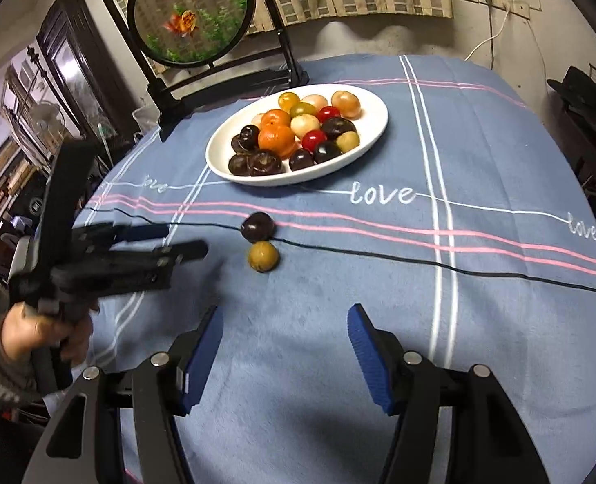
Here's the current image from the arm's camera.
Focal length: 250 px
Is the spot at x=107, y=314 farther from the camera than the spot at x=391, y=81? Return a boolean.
False
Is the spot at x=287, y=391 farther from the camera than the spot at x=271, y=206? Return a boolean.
False
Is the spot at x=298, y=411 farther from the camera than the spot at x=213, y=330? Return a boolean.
True
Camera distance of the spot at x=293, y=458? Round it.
About 13 cm.
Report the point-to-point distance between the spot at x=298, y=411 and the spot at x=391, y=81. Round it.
About 49 cm.
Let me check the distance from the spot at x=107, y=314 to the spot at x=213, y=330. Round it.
About 26 cm.
